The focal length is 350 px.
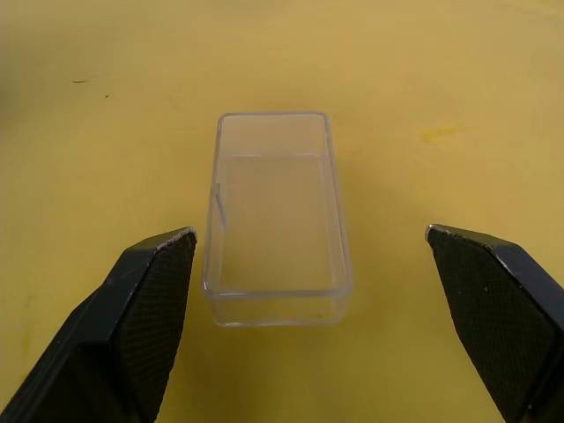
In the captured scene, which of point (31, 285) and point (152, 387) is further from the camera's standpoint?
point (31, 285)

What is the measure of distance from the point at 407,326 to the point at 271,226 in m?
0.045

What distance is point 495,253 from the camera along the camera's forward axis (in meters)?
0.073

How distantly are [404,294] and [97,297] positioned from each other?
0.070 meters

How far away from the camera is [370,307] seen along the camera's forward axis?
0.088 metres

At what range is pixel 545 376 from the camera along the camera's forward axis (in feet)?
0.194

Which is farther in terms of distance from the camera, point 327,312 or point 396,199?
point 396,199

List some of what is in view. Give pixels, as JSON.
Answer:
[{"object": "small clear rectangular plastic cover", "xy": [275, 216]}]

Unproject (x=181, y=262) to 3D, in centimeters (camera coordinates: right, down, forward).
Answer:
(-2.6, 1.3, 8.7)

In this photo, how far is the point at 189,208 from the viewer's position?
0.355ft

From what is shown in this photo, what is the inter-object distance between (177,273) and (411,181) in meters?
0.080

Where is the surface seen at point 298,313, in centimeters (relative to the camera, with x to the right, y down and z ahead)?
(0.4, 2.6, 8.7)

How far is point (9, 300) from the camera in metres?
0.095

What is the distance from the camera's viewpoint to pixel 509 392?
0.067 meters

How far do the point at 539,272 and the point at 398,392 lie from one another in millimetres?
39

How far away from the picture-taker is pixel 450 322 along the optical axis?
8.5cm

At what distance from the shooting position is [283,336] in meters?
0.087

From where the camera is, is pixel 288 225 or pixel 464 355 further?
pixel 288 225
